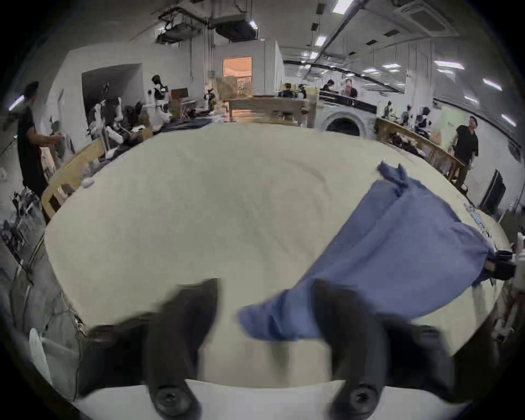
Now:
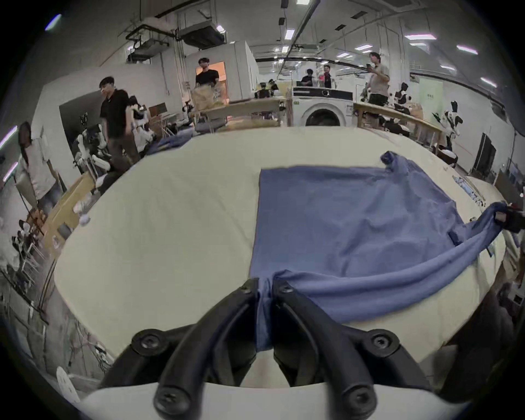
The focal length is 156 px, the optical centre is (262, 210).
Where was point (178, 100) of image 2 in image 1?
[201, 87]
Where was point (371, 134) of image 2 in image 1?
[390, 149]
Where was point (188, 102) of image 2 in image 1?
[210, 91]
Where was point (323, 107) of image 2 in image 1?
[345, 116]
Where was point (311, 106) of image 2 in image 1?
[334, 112]
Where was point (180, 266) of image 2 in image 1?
[181, 244]
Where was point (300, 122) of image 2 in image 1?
[321, 126]
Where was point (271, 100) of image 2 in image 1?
[295, 101]
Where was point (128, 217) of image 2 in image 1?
[132, 186]
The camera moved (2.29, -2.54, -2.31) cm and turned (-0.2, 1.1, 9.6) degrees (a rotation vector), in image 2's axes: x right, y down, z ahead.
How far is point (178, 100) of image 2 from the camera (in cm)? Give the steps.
Same point in image 1: (201, 87)
Lens distortion: too large to triangulate
Estimated depth ≈ 407.2 cm
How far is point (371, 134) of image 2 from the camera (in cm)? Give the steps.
Same point in image 1: (390, 149)
Lens distortion: too large to triangulate
Estimated depth ≈ 73.7 cm
